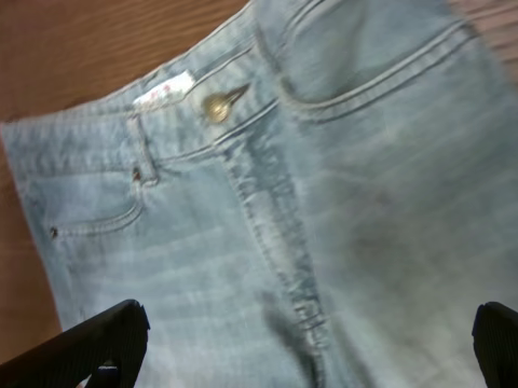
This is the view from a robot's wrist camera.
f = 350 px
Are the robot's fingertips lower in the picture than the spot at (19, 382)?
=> Nope.
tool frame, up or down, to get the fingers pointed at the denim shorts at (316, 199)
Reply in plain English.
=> It's down.
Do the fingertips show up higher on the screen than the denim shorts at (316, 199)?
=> Nope.
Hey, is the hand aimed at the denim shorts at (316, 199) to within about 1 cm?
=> Nope.
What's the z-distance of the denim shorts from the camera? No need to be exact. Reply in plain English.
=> That's 23 cm.
